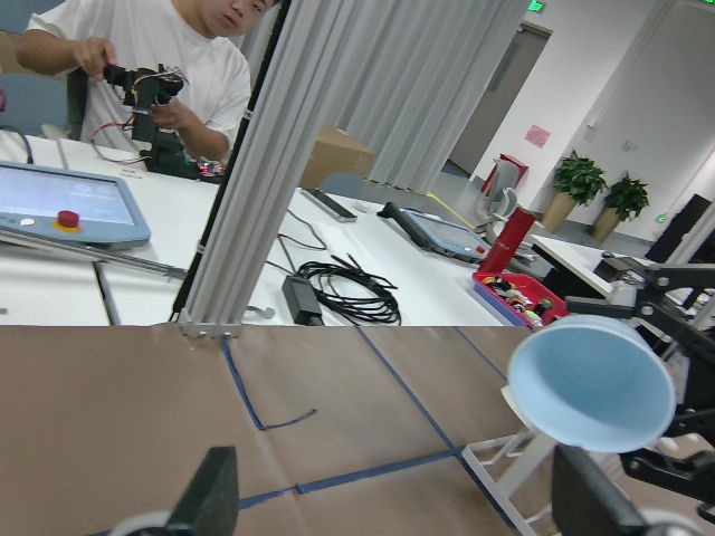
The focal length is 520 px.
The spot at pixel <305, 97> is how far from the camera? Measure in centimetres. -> Close to 48.5cm.
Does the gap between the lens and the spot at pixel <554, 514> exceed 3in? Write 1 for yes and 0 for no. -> 1
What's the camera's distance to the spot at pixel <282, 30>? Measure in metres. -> Estimated at 0.453m.
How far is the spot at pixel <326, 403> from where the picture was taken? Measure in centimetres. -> That's 55.3cm.
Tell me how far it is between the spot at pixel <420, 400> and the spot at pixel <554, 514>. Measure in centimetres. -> 48.9cm or so.
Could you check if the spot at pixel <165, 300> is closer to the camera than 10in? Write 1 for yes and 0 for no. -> 0
